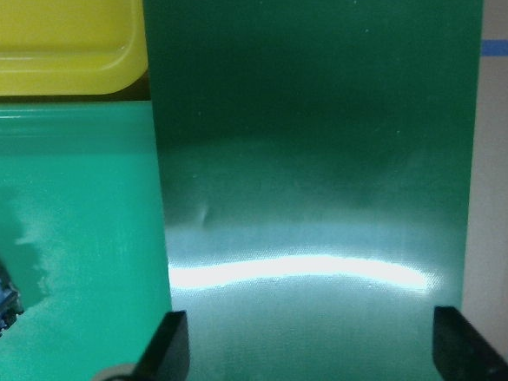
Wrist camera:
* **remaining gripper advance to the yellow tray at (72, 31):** 97 millimetres
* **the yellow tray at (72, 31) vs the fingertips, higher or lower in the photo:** Higher
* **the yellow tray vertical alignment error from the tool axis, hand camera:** Up by 133 millimetres
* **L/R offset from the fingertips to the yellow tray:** Left by 136 millimetres
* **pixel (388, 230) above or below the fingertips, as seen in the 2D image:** Above
